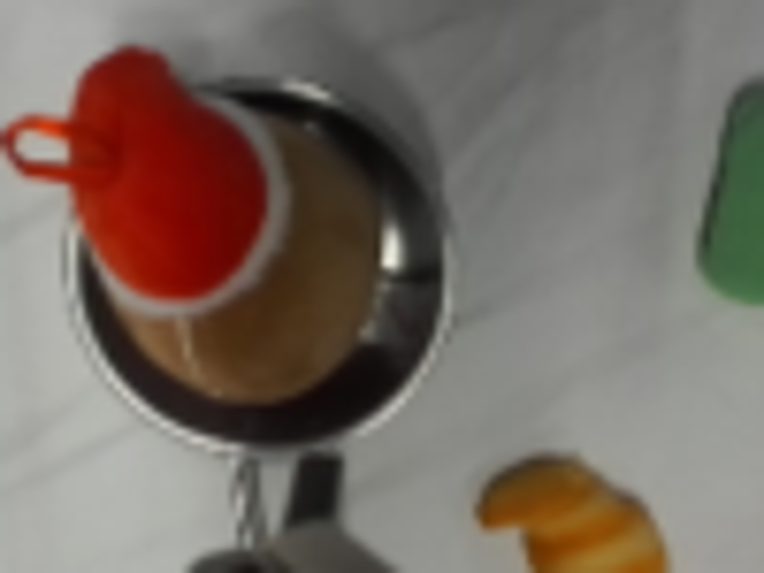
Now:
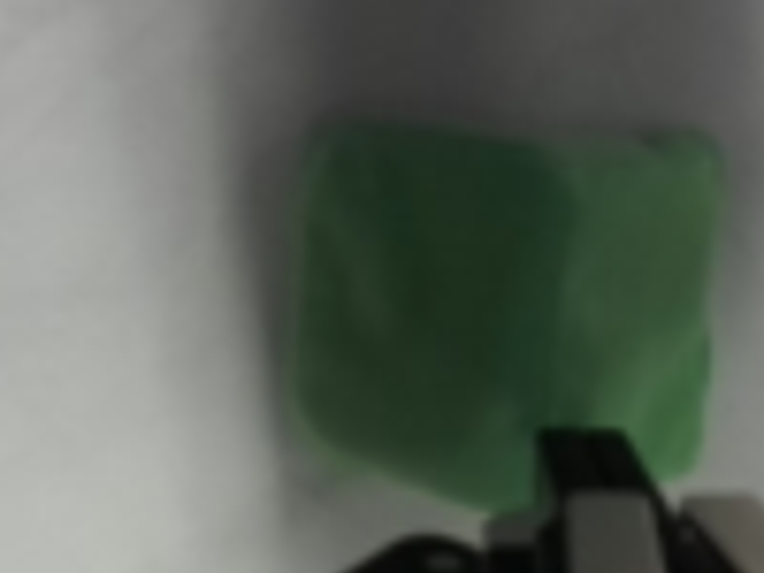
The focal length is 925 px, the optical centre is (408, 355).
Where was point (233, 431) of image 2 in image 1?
[653, 277]
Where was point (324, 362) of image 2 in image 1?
[740, 235]
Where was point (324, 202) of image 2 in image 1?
[760, 140]
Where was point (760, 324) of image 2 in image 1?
out of view
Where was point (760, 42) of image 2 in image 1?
out of view
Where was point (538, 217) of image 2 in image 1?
out of view
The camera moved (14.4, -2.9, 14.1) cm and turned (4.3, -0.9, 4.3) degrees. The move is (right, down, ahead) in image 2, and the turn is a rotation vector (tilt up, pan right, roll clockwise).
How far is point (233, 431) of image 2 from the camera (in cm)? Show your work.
Same point in image 1: (653, 277)
Lens distortion: small
With the camera's turn undone = (653, 277) rotated by (-4.3, 0.9, -4.3) degrees = (664, 328)
Disparity in x = 664 − 233 = 431 px
Pixels from centre = 664 − 408 = 256 px
Depth = (focal length × move right − pixels from centre × move ahead) ÷ disparity = (925 × 14.4 − 256 × 14.1) ÷ 431 = (13320 − 3609.6) ÷ 431 = 9710.4 ÷ 431 = 22.5 cm
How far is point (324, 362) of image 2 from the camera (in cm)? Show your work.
Same point in image 1: (740, 235)
Lens distortion: small
With the camera's turn undone = (740, 235) rotated by (-4.3, 0.9, -4.3) degrees = (746, 280)
Disparity in x = 746 − 324 = 422 px
Pixels from centre = 746 − 408 = 338 px
Depth = (focal length × move right − pixels from centre × move ahead) ÷ disparity = (925 × 14.4 − 338 × 14.1) ÷ 422 = (13320 − 4765.8) ÷ 422 = 8554.2 ÷ 422 = 20.3 cm
